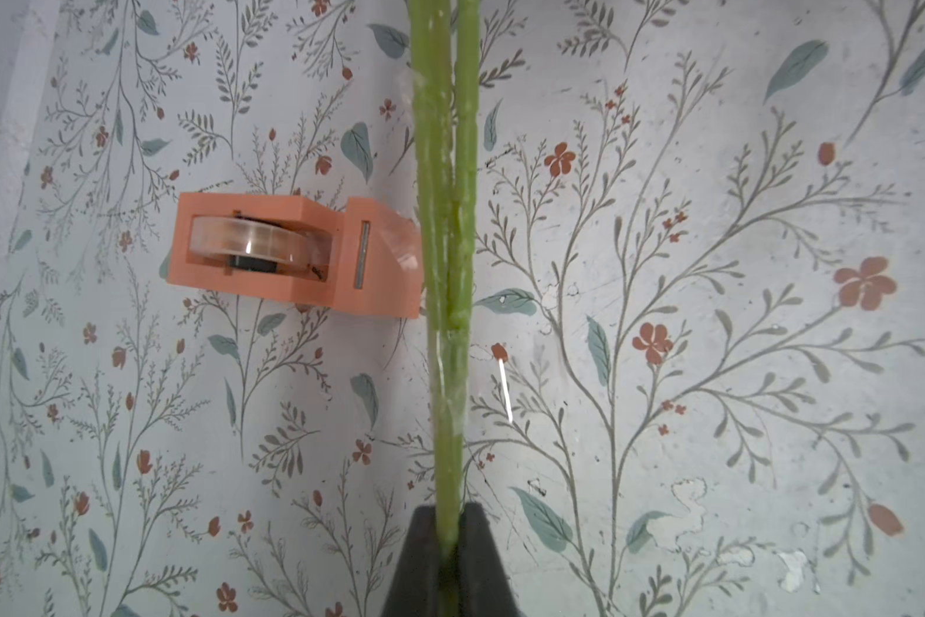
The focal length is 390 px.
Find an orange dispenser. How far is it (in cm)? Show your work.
Location: (276, 248)
Edges: (292, 301), (307, 199)
Size in pixels = √((307 - 292)² + (301 - 199)²) = 103 px
Physical size ≈ 4.3 cm
Depth = focal length · physical size / size in pixels = 390 · 4.3 / 103 = 16.3 cm
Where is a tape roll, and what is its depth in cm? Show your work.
Location: (222, 236)
Edges: (191, 232), (312, 252)
Size in pixels = √((312 - 191)² + (252 - 232)²) = 123 px
Physical size ≈ 5.9 cm
Depth = focal length · physical size / size in pixels = 390 · 5.9 / 123 = 18.7 cm
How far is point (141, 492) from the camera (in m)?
0.275
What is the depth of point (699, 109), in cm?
16.6
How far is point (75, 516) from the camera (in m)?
0.299
